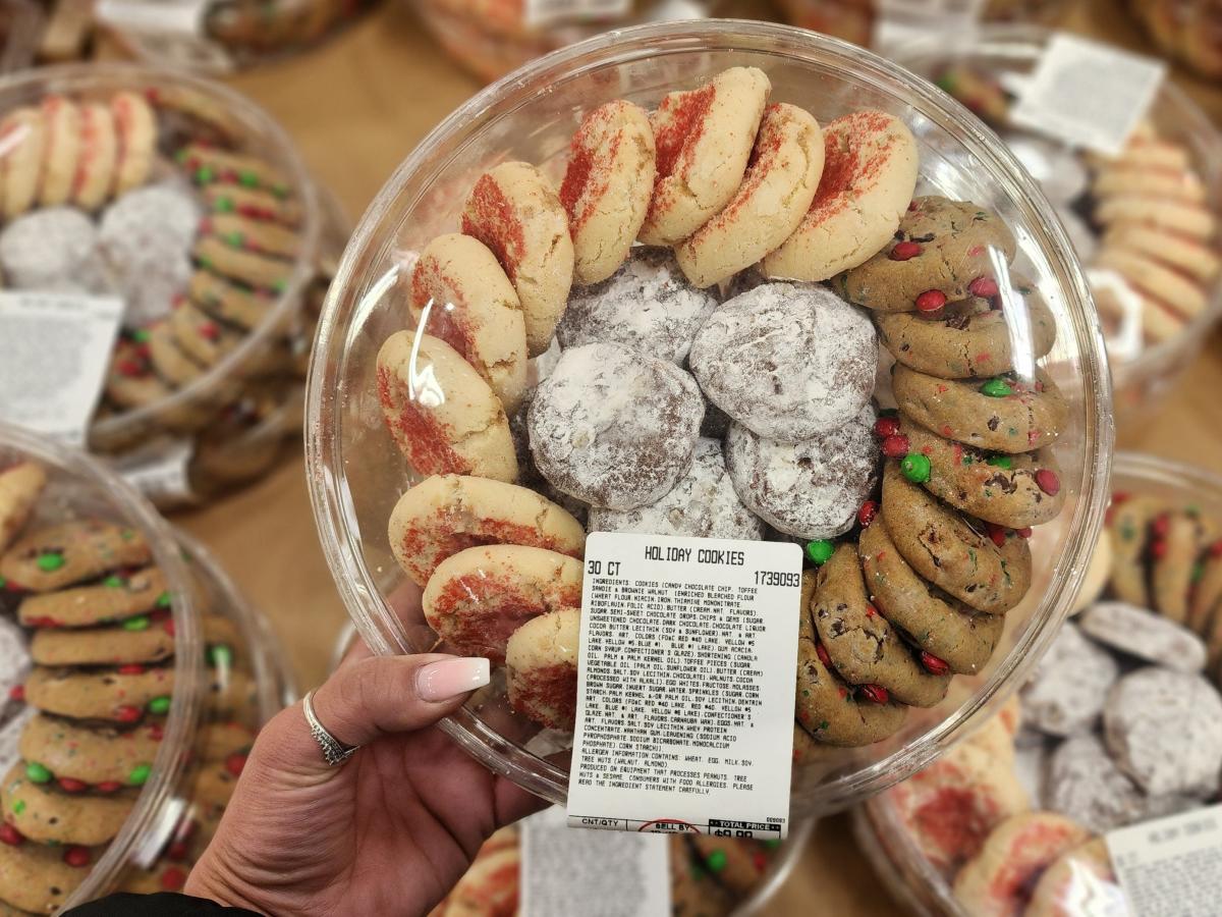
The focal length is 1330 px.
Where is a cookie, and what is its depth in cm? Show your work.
Pixel: (473, 521)
Edges: (390, 526), (573, 519)
Size in pixels = √((573 - 390)² + (526 - 519)²) = 183 px
Physical size ≈ 6.0 cm
Depth = focal length × physical size / size in pixels = 1330 × 6.0 / 183 = 43.6 cm
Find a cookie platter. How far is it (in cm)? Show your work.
Pixel: (710, 381)
Edges: (319, 338), (1107, 430)
Size in pixels = √((1107 - 319)² + (430 - 338)²) = 793 px
Physical size ≈ 26.4 cm
Depth = focal length × physical size / size in pixels = 1330 × 26.4 / 793 = 44.3 cm
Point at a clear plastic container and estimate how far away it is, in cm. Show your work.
Pixel: (545, 137)
Edges: (319, 338), (1107, 387)
Size in pixels = √((1107 - 319)² + (387 - 338)²) = 790 px
Physical size ≈ 29.0 cm
Depth = focal length × physical size / size in pixels = 1330 × 29.0 / 790 = 48.8 cm
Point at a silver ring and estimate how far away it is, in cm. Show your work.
Pixel: (326, 738)
Edges: (301, 699), (342, 762)
Size in pixels = √((342 - 301)² + (762 - 699)²) = 75 px
Physical size ≈ 2.5 cm
Depth = focal length × physical size / size in pixels = 1330 × 2.5 / 75 = 44.3 cm
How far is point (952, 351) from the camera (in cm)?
43.5
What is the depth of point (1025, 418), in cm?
42.8
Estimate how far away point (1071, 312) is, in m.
0.479
